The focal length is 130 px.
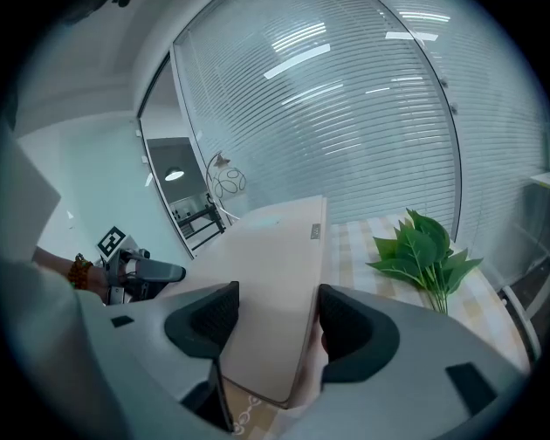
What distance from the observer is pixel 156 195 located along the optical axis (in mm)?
1112

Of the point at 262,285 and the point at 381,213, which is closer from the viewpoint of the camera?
the point at 262,285

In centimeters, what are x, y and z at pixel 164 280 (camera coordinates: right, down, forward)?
(-17.2, 9.5, 15.9)

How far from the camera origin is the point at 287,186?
1.748ft

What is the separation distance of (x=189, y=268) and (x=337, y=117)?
0.56 metres

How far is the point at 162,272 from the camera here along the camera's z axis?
0.16 meters

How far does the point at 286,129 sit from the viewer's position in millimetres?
443

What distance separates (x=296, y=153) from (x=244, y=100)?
0.34m

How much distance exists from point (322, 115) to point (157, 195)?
1608 mm

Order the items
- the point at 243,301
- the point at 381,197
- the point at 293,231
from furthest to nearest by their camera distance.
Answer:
the point at 381,197, the point at 293,231, the point at 243,301

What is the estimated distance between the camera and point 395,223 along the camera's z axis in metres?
0.33

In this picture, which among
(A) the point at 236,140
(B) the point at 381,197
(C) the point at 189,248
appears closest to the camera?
(B) the point at 381,197

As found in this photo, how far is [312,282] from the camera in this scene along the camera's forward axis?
0.324 ft

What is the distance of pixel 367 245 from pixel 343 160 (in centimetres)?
29.6

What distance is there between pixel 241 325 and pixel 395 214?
544 millimetres

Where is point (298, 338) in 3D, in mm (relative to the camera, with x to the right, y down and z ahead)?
(15, 77, 68)

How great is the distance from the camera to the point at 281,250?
132mm

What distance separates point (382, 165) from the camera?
0.35 m

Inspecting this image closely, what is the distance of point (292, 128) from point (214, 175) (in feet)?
1.12

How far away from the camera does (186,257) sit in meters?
1.34

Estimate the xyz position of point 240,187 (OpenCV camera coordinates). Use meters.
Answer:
(-0.125, -0.118, 0.459)

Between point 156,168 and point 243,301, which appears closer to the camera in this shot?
point 243,301

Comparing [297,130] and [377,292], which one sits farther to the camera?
[297,130]
